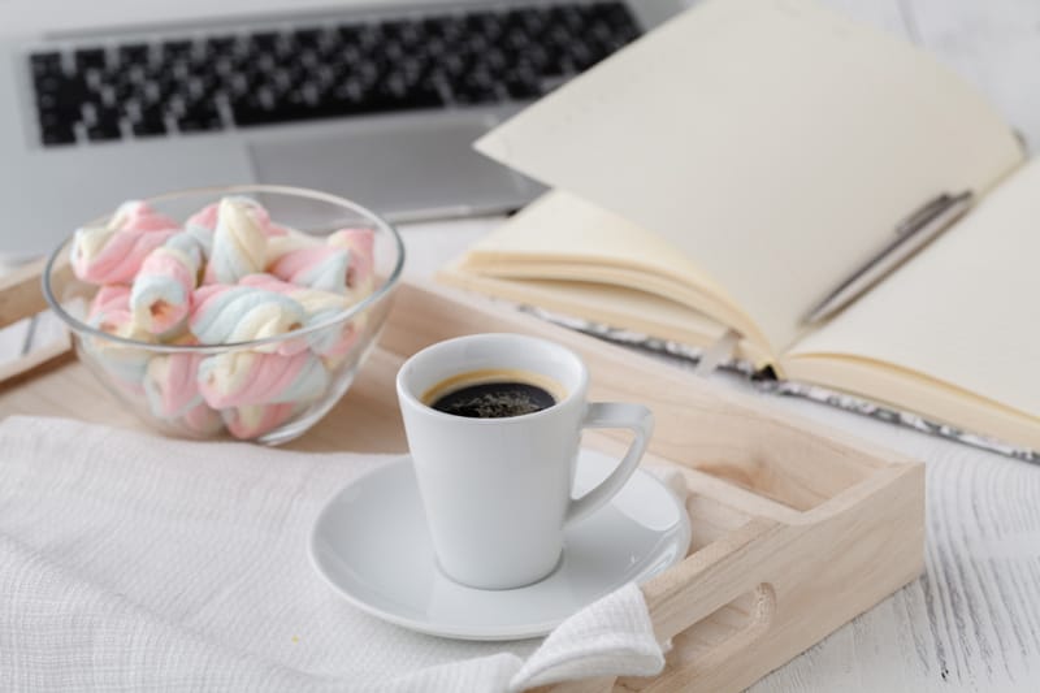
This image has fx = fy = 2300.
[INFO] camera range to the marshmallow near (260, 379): 0.851 m
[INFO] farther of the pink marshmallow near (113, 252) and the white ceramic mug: the pink marshmallow
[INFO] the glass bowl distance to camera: 0.846 m
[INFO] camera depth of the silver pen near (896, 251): 1.012 m
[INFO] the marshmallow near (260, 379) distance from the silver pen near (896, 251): 0.312 m
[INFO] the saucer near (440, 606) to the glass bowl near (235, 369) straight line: 0.134 m
